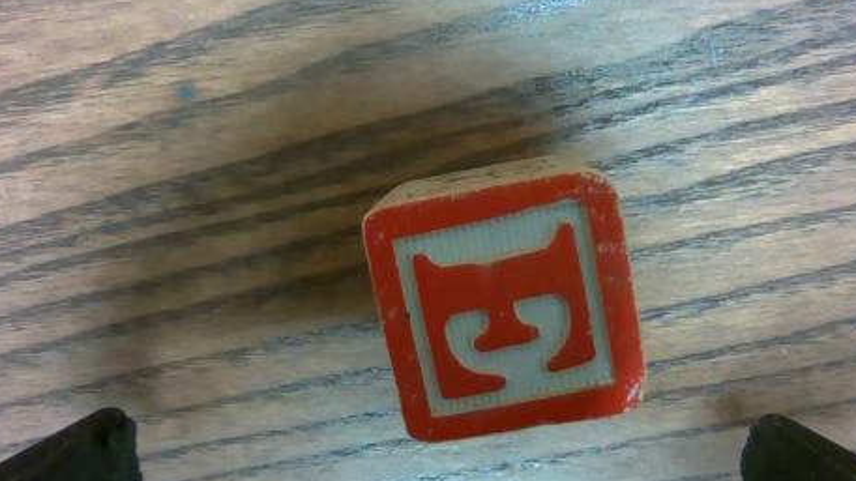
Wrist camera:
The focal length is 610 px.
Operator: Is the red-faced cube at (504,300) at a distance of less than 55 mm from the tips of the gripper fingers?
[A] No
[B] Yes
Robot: B
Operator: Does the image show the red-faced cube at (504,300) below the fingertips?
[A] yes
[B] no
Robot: B
